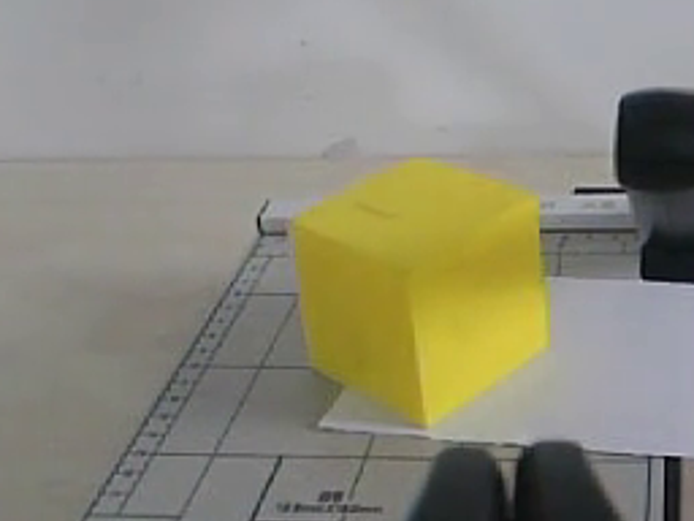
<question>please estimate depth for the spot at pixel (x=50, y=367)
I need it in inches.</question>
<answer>22.6</answer>
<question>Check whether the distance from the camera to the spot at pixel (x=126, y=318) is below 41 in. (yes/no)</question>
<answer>yes</answer>
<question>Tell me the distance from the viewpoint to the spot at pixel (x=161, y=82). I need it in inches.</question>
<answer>29.0</answer>
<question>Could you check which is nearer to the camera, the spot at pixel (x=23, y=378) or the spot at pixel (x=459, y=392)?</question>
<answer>spot at pixel (x=459, y=392)</answer>
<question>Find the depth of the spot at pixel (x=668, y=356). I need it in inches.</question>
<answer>17.7</answer>
